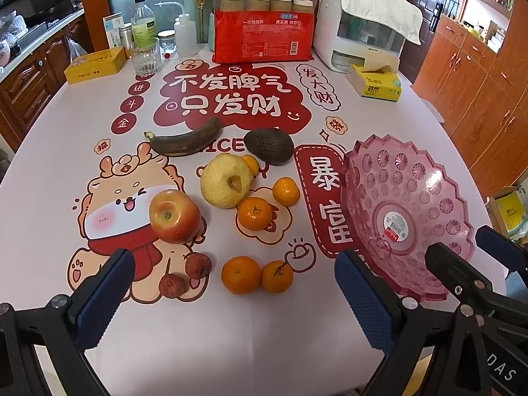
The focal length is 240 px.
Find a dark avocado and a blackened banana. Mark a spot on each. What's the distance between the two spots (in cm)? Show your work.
Dark avocado: at (268, 146), depth ≈ 35.4 cm
Blackened banana: at (187, 142), depth ≈ 37.4 cm
Offset across the image ≈ 12.7 cm
Depth offset = 37.4 − 35.4 = 2.0 cm
Distance = √(offset across the image² + depth offset²) = √(12.7² + 2.0²) = 12.9 cm
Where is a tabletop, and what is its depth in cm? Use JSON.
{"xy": [39, 161], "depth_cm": 38.3}
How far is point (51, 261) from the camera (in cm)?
27.2
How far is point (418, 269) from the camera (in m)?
0.254
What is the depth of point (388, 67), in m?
0.483
